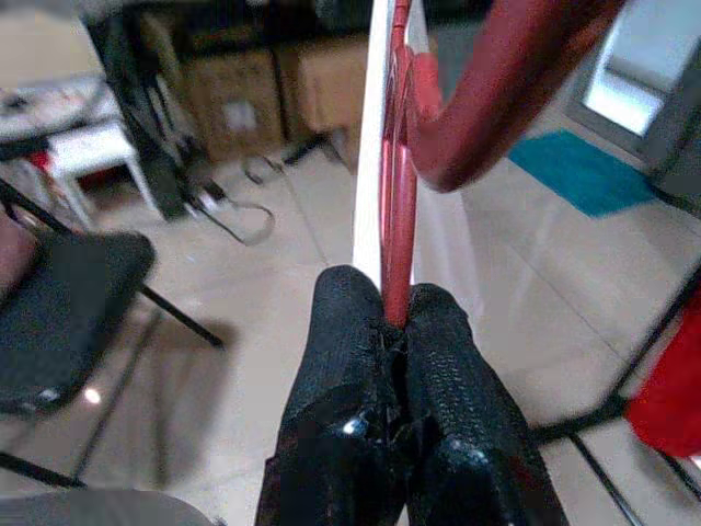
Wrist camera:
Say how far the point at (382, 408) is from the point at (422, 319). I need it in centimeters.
2
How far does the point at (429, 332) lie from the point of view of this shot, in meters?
0.07
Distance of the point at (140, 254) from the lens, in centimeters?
86
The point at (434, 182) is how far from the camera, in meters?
0.07
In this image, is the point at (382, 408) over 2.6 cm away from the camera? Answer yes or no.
Yes.
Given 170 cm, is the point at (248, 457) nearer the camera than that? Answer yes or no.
Yes.
